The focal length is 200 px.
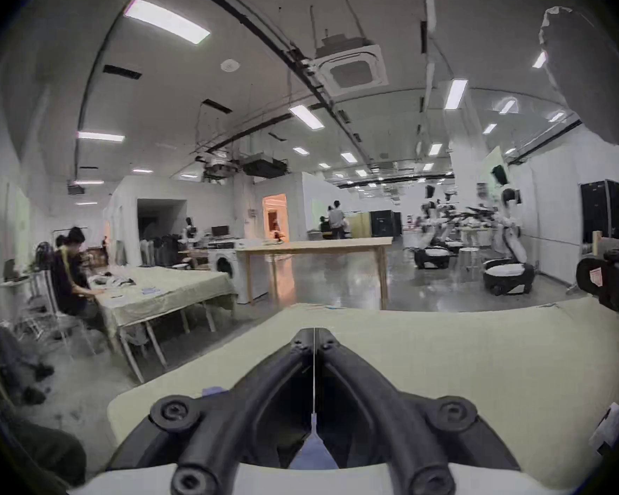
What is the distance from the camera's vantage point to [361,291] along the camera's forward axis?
2.717 m

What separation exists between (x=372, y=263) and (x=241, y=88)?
601.5 centimetres

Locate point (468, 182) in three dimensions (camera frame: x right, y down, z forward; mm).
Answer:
(4381, -1781, 4158)

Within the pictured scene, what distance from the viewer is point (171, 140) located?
20.037 ft

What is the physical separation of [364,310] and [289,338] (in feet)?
1.463

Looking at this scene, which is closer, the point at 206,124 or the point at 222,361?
the point at 222,361

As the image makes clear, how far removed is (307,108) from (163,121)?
17.906ft

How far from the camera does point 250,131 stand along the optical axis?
4611mm

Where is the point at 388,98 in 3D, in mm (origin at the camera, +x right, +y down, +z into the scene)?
(2604, -4930, 5061)

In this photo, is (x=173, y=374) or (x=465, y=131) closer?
(x=173, y=374)

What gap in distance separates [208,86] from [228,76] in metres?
0.721

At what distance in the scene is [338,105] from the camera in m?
5.718

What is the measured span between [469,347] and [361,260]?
183.46 inches

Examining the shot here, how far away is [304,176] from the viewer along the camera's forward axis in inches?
279.66

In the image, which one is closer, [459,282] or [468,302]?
[468,302]

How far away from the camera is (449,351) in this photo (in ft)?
1.747

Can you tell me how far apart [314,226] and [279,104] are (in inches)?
177.28

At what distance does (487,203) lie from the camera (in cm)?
385.1

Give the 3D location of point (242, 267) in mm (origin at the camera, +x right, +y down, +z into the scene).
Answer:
(-841, 250, 2426)

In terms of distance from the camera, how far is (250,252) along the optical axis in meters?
2.254

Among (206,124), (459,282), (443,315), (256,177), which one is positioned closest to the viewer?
(443,315)

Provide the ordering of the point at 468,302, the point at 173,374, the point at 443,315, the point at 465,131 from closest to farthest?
the point at 173,374, the point at 443,315, the point at 468,302, the point at 465,131

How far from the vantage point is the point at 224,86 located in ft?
13.241
